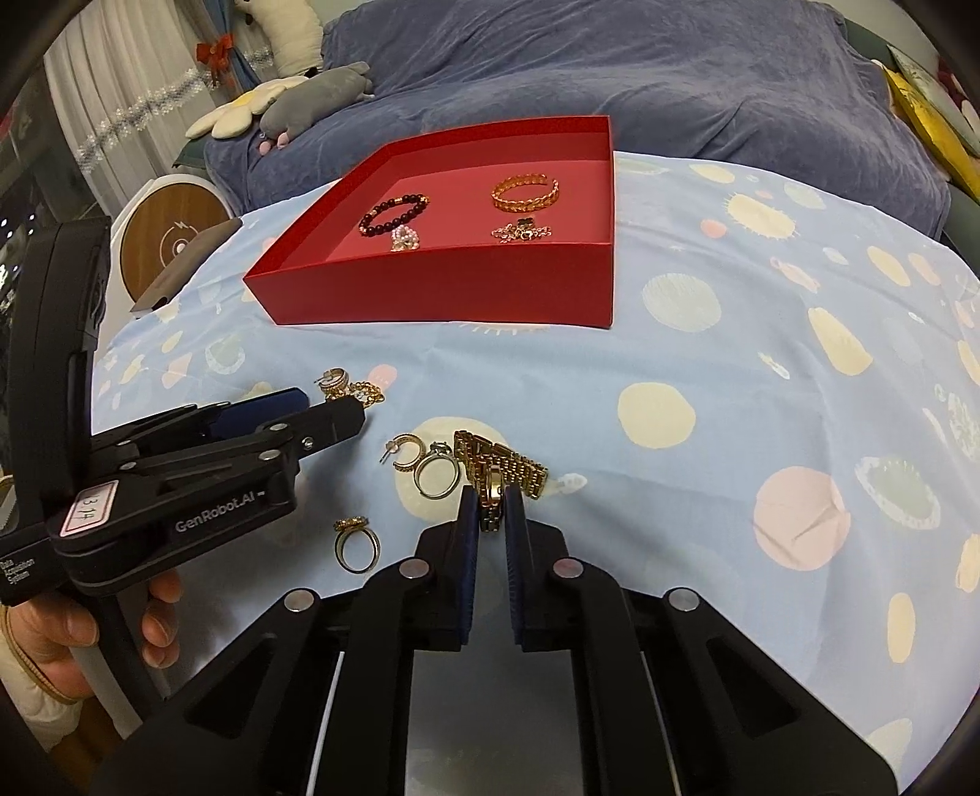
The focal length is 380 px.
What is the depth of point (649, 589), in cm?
11.0
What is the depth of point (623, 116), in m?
0.563
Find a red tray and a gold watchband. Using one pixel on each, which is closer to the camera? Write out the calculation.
Red tray: pixel (441, 294), depth ≈ 18.8 cm
Gold watchband: pixel (500, 469), depth ≈ 14.0 cm
Compare the depths: 14.0 < 18.8
Closer: gold watchband
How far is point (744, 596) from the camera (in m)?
0.098
